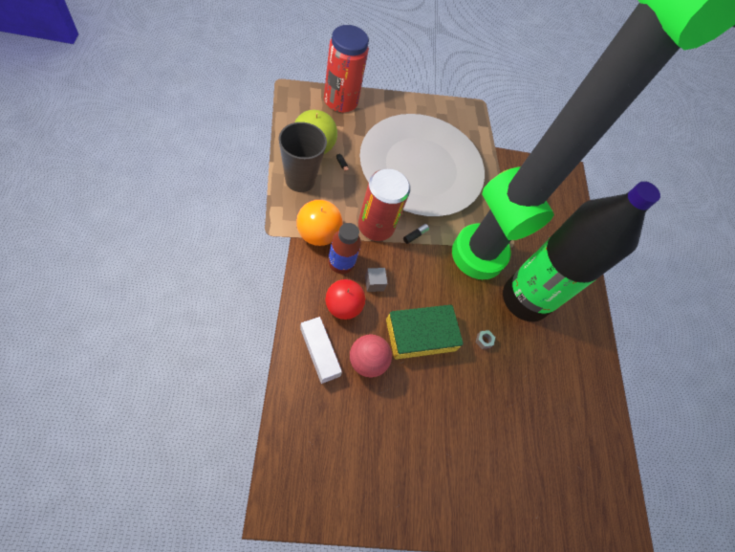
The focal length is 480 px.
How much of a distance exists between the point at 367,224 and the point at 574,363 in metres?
0.412

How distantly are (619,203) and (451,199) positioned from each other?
1.130 ft

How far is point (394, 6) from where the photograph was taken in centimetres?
216.7

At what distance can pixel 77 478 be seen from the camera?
45.85 inches

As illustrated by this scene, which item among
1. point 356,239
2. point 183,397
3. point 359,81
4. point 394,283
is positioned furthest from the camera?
point 183,397

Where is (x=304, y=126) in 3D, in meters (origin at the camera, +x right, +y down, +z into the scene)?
(-0.104, -0.247, 0.793)

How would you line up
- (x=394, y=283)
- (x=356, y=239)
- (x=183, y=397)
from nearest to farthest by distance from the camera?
(x=356, y=239) < (x=394, y=283) < (x=183, y=397)

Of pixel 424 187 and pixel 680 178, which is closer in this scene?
pixel 424 187

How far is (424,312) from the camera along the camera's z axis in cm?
75.3

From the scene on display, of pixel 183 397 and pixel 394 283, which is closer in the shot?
pixel 394 283

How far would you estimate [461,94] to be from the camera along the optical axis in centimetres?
198.3

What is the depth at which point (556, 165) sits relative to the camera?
59.5cm

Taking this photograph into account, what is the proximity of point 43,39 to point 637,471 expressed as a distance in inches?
87.31

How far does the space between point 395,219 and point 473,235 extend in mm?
138

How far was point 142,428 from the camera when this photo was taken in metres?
1.237

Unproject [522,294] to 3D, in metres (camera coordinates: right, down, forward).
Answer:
(0.247, 0.029, 0.769)

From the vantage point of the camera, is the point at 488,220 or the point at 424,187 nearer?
the point at 488,220

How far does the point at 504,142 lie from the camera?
1902 millimetres

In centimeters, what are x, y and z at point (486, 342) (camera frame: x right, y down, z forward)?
(18.9, 10.7, 76.9)

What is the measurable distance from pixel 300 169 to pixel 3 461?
3.450ft

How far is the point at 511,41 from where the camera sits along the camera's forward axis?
2193 millimetres

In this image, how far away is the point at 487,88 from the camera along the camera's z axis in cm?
202.5

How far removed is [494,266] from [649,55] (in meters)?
0.407
